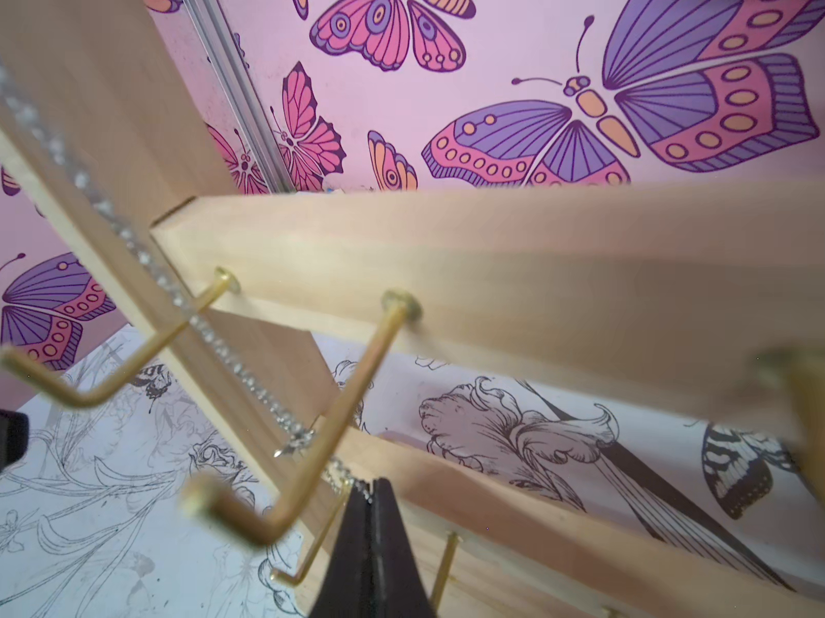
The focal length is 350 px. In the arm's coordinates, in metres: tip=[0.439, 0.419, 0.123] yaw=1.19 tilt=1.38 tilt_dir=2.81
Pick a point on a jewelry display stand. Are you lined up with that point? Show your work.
Jewelry display stand: at (526, 256)
Where the gripper would land, going straight down: (435, 614)
Error right in the image ≈ 0.038 m
Error up in the image ≈ -0.011 m (measured parallel to the ground, though from here the point appears above the landing spot)
Image right, in the arm's axes = (cos(yaw), sin(yaw)) = (cos(1.19), sin(1.19)) = (0.372, 0.928)
Image up, in the arm's axes = (-sin(yaw), cos(yaw)) = (-0.928, 0.372)
Move = error right × image right + error up × image up = 0.038 × (0.372, 0.928) + (-0.011) × (-0.928, 0.372) = (0.024, 0.031) m
Goal = tip + move = (0.439, 0.419) + (0.024, 0.031) = (0.463, 0.450) m
Distance to move = √(0.024² + 0.031²) = 0.039 m
Lined up (within 0.02 m)? 0.039 ≥ 0.02, so no
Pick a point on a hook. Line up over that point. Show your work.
Hook: at (362, 375)
Where the gripper would land, going straight down: (435, 614)
Error right in the image ≈ 0.017 m (measured parallel to the ground, though from here the point appears left of the landing spot)
Error up in the image ≈ -0.015 m (measured parallel to the ground, though from here the point appears above the landing spot)
Image right, in the arm's axes = (cos(yaw), sin(yaw)) = (cos(1.19), sin(1.19)) = (0.372, 0.928)
Image up, in the arm's axes = (-sin(yaw), cos(yaw)) = (-0.928, 0.372)
Move = error right × image right + error up × image up = 0.017 × (0.372, 0.928) + (-0.015) × (-0.928, 0.372) = (0.020, 0.010) m
Goal = tip + move = (0.439, 0.419) + (0.020, 0.010) = (0.459, 0.429) m
Distance to move = √(0.020² + 0.010²) = 0.022 m
Already lined up (within 0.02 m)? 0.022 ≥ 0.02, so no
